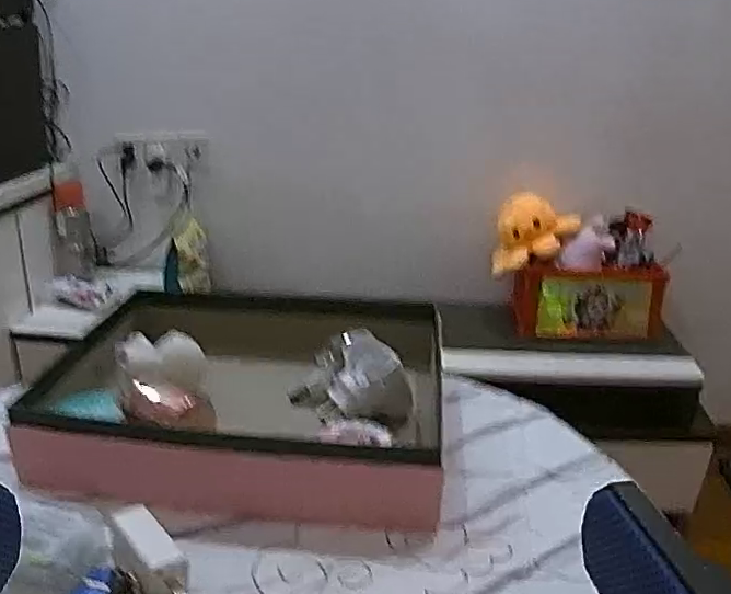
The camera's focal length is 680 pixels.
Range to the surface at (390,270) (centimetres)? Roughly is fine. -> It's 158 cm away.
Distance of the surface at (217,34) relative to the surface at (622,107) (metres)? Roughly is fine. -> I get 0.93 m.
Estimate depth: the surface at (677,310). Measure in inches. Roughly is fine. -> I'd say 61 in.
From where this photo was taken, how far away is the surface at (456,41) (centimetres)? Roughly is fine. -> 139 cm.
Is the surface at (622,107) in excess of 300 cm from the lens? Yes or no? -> No.
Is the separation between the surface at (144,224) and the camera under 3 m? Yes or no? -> Yes.
